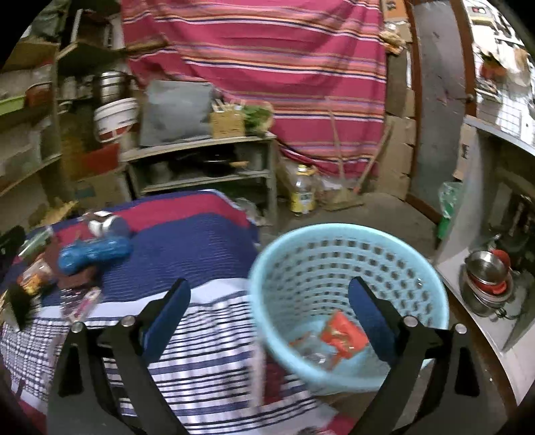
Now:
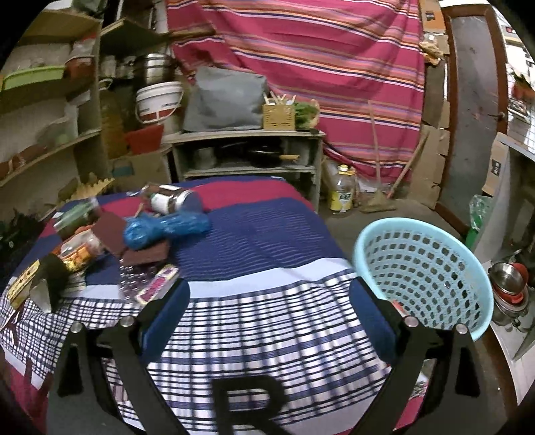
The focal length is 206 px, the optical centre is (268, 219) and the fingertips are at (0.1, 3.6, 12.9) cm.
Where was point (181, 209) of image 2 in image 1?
[108, 234]
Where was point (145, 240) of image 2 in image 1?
[74, 266]
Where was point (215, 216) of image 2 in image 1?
[140, 237]
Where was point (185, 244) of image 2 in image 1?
[111, 267]
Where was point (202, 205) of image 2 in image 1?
[129, 228]
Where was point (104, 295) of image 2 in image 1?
[52, 315]
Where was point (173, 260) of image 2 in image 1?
[99, 282]
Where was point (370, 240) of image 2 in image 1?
[284, 254]
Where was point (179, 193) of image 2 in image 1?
[107, 219]
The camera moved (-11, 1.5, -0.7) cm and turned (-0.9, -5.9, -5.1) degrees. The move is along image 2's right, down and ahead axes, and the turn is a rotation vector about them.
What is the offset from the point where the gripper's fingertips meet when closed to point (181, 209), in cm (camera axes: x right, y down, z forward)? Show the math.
Match in image 1: (108, 234)
Lens distortion: too large to triangulate
Estimated depth ≈ 31.3 cm
Right of the camera ≈ -14.1 cm
Down from the camera ≈ -1.6 cm
From the fingertips = (right, down, depth) − fingertips = (-14.1, -1.6, 31.3) − (0.1, 3.6, 12.9) = (-14.2, -5.2, 18.4) cm
Would the fingertips close on that exact spot? no
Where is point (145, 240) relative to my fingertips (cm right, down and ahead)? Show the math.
Match in image 1: (74, 266)
Lens distortion: too large to triangulate
Estimated depth ≈ 22.8 cm
Right of the camera ≈ -15.6 cm
Down from the camera ≈ 2.6 cm
From the fingertips = (right, down, depth) − fingertips = (-15.6, 2.6, 22.8) − (0.1, 3.6, 12.9) = (-15.7, -1.0, 9.9) cm
Would the fingertips close on that exact spot? no
